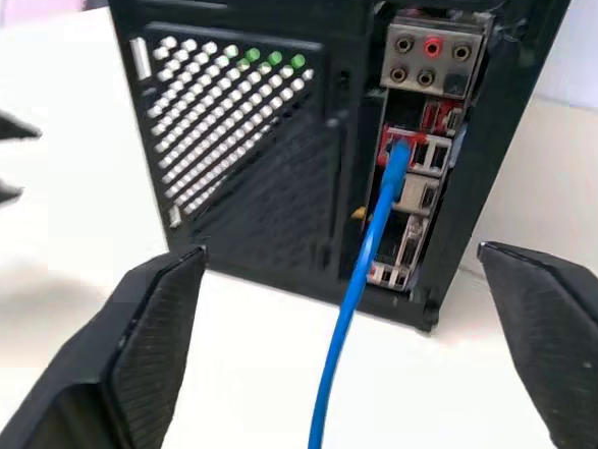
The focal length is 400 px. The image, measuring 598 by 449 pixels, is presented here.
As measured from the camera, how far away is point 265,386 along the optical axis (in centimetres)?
23.0

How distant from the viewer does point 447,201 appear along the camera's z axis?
0.202 metres

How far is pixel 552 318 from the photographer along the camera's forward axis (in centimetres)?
7.3

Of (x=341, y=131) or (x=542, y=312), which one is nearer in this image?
(x=542, y=312)

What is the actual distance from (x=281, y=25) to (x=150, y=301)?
0.457ft

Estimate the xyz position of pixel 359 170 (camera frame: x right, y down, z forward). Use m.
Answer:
(0.031, -0.028, 0.206)

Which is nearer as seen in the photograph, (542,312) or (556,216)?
(542,312)

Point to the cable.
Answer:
(357, 285)

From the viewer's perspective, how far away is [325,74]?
17.7cm

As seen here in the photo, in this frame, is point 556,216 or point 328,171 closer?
point 328,171

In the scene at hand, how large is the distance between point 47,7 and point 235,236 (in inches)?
35.95

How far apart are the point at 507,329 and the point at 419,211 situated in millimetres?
126

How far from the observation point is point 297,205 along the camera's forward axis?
0.766 feet

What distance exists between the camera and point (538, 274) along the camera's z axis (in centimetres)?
7.9

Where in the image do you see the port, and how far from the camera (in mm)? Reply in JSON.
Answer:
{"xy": [419, 154], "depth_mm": 191}

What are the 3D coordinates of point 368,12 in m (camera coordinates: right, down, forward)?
(0.028, -0.084, 0.157)

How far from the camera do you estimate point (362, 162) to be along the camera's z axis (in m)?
0.203

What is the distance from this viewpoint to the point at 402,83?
0.169 meters

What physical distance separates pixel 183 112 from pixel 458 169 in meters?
0.143
